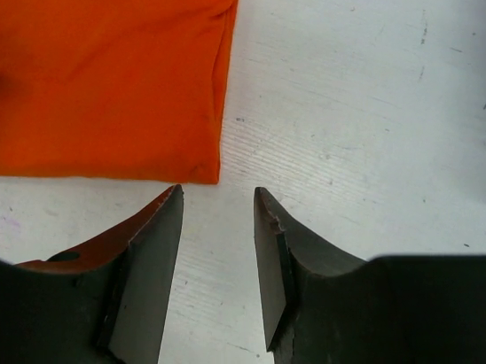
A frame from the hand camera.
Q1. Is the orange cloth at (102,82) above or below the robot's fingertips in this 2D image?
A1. In the 2D image, the orange cloth at (102,82) is above the robot's fingertips.

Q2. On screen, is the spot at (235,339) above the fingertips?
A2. No.

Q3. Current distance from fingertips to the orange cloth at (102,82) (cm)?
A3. Distance is 18.9 cm.

